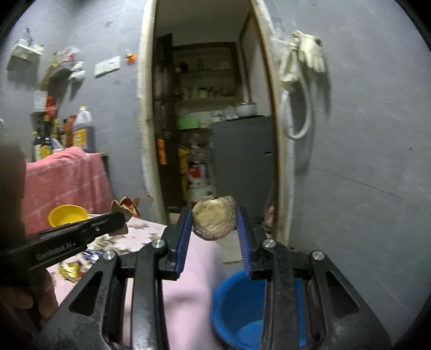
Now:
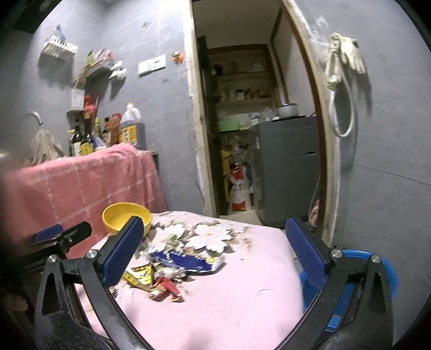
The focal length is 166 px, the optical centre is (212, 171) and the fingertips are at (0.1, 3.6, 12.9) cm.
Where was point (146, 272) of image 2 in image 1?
[75, 267]
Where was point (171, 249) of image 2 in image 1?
[99, 249]
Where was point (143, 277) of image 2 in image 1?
[72, 271]
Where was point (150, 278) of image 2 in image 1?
[77, 272]
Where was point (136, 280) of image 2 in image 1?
[67, 273]
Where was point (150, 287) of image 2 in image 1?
[75, 280]
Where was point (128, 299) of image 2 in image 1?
[61, 288]
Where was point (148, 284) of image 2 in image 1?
[74, 277]
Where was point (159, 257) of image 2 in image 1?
[87, 255]
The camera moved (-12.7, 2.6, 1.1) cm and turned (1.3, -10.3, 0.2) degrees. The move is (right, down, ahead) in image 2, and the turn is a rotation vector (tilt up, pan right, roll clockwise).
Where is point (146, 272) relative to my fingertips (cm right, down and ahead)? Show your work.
Match in image 1: (75, 267)
Lens distortion: too large to triangulate
Depth by eye ≈ 23.8 cm
Right of the camera ≈ -11.8 cm
Down from the camera ≈ 18.1 cm
Offset = (right, down, depth) − fingertips = (-11.8, 18.1, 23.8) − (0.1, 3.6, 12.9) = (-11.9, 14.5, 10.9) cm
Would closing now pinch that exact spot? no
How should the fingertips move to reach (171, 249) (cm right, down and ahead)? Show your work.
Match in image 1: (99, 249)
Lens distortion: too large to triangulate
Depth by eye ≈ 33.1 cm
Right of the camera ≈ -9.1 cm
Down from the camera ≈ 17.5 cm
Offset = (right, down, depth) − fingertips = (-9.1, 17.5, 33.1) − (0.1, 3.6, 12.9) = (-9.2, 13.9, 20.2) cm
Would closing now pinch that exact spot? no
